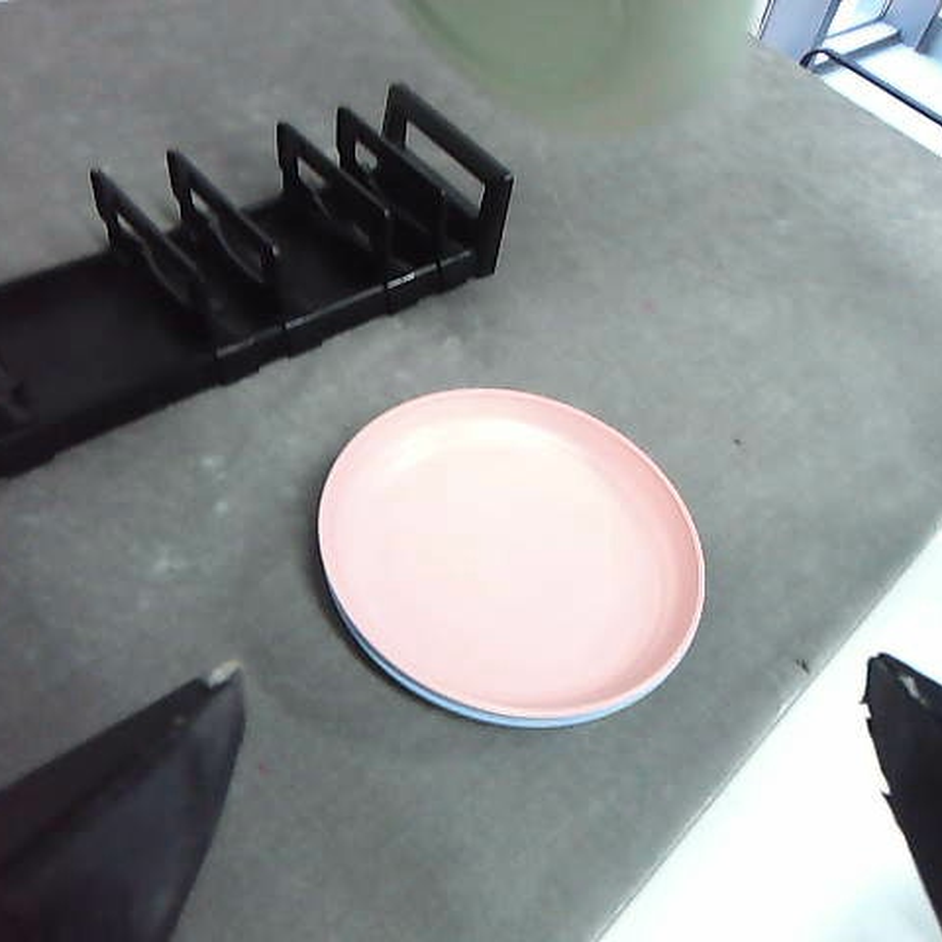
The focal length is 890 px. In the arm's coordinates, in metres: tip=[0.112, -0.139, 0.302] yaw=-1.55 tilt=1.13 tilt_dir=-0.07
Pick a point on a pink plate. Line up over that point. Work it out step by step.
Pink plate: at (513, 558)
Spot straight below the gripper: below the image
Error right in the image ≈ 0.027 m
Error up in the image ≈ 0.233 m
Image right, in the arm's axes = (cos(yaw), sin(yaw)) = (cos(-1.55), sin(-1.55)) = (0.021, -1.000)
Image up, in the arm's axes = (-sin(yaw), cos(yaw)) = (1.000, 0.021)
Move = error right * image right + error up * image up = 0.027 * (0.021, -1.000) + 0.233 * (1.000, 0.021) = (0.234, -0.022) m
New position = tip + move = (0.112, -0.139) + (0.234, -0.022) = (0.346, -0.161) m
Length of the move = sqrt(0.234^2 + (-0.022)^2) = 0.235 m
Lined up to begin with (within 0.02 m)? 0.235 >= 0.02, so no
